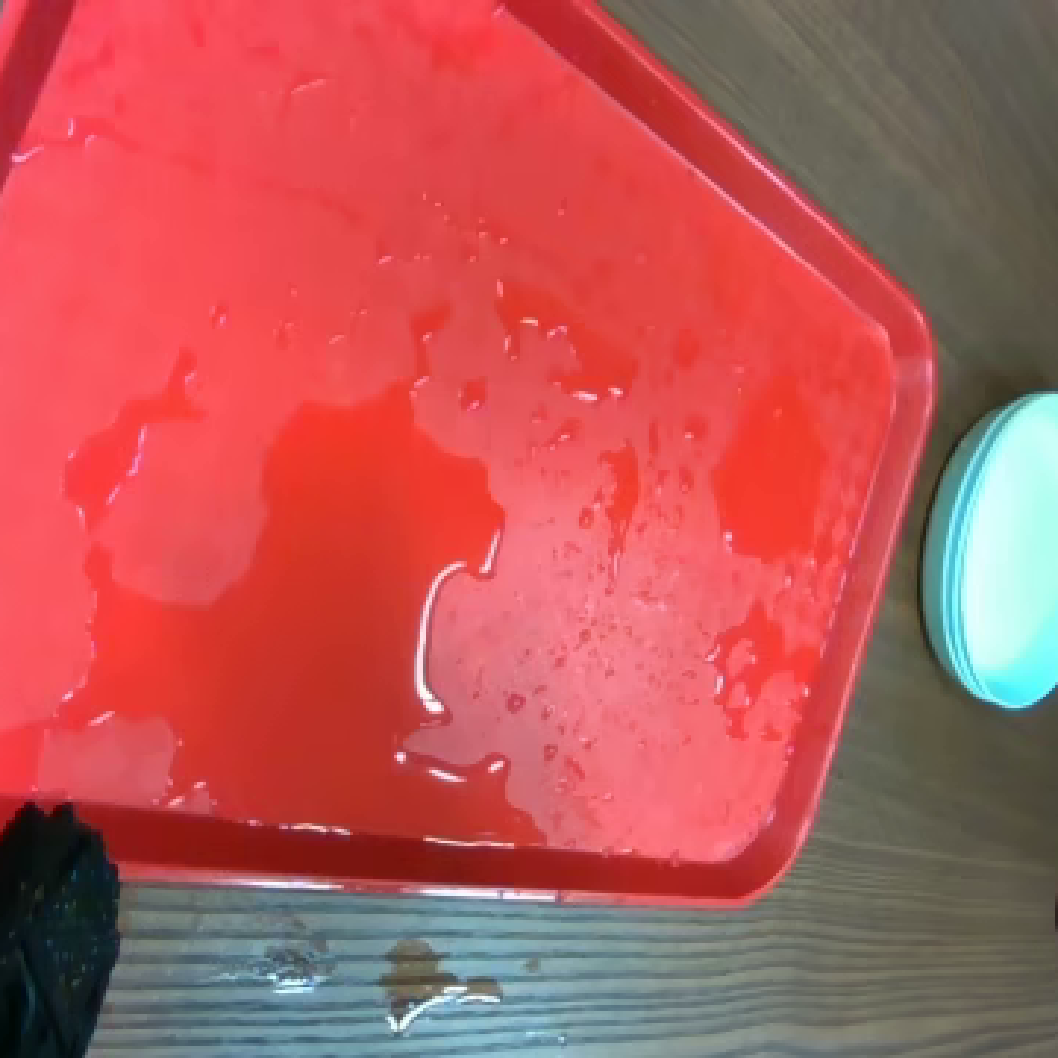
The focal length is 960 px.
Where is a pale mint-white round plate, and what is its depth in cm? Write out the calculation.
Location: (1018, 530)
Opposite edges: (992, 699), (1039, 394)
Span in the image = sqrt((1039 - 992)**2 + (699 - 394)**2) = 309 px
Real span ~ 17.9 cm
Distance = focal length * real span / span in the image = 960 * 17.9 / 309 = 55.6 cm
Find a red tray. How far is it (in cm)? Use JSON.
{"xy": [354, 512], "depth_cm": 30.1}
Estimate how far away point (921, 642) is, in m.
0.53
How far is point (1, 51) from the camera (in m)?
0.22
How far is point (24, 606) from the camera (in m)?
0.24
